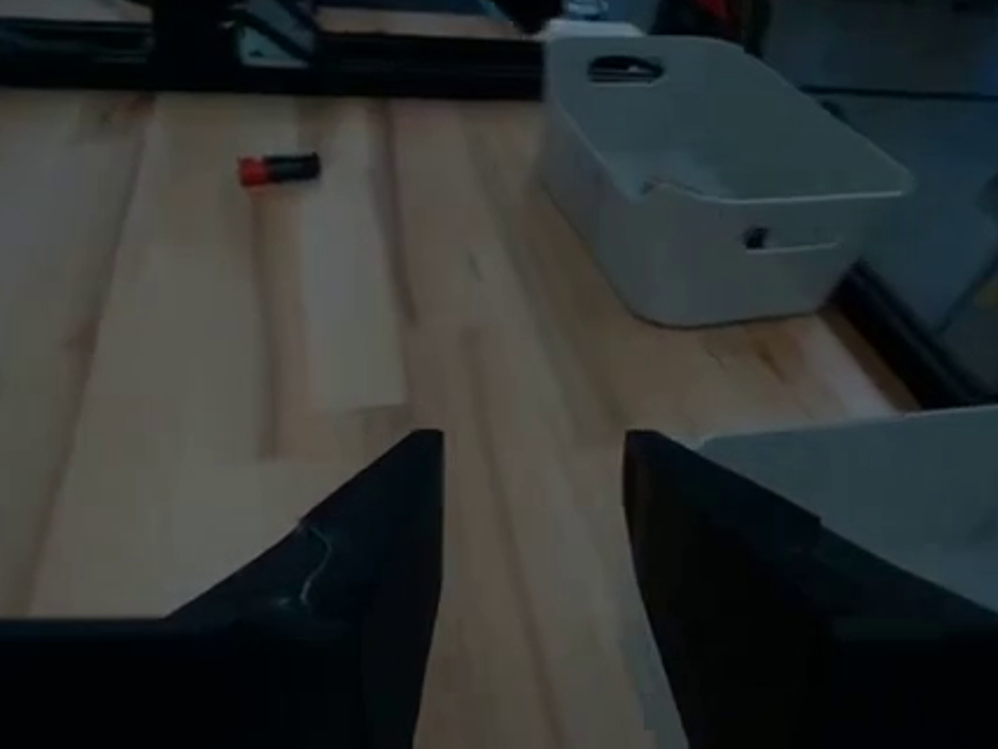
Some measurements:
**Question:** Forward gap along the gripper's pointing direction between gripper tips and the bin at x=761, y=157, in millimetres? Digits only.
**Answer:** 382

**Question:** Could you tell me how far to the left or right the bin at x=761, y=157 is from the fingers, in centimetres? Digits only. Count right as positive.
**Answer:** +17.3

